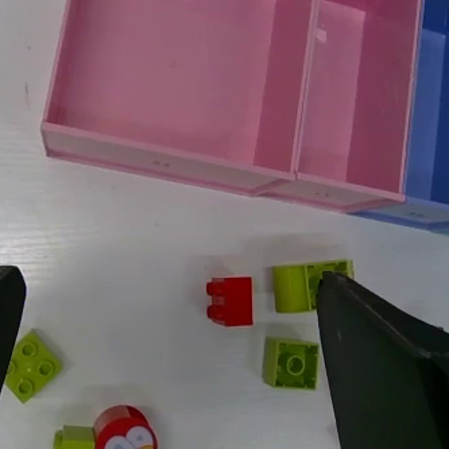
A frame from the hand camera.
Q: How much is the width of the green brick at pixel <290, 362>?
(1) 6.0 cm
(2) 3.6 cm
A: 2
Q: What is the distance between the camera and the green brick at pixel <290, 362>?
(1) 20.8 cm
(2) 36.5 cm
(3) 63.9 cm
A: 2
